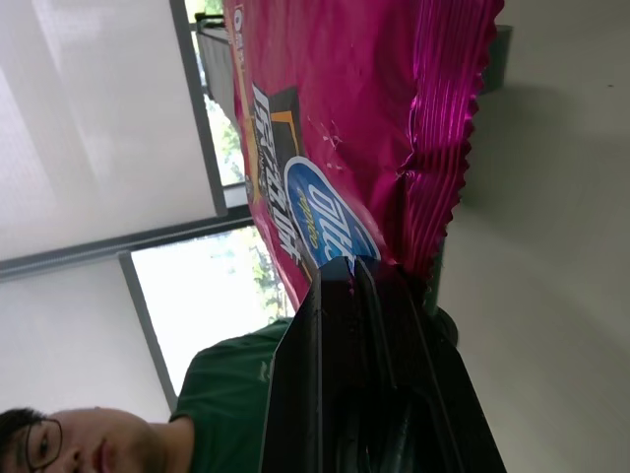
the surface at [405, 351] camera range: 6.4 centimetres
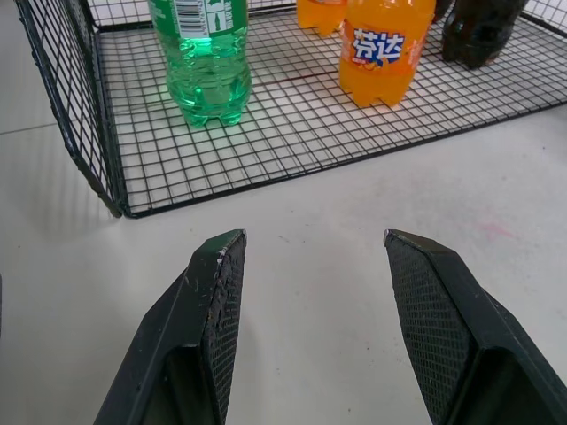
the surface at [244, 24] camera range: 23.1 centimetres
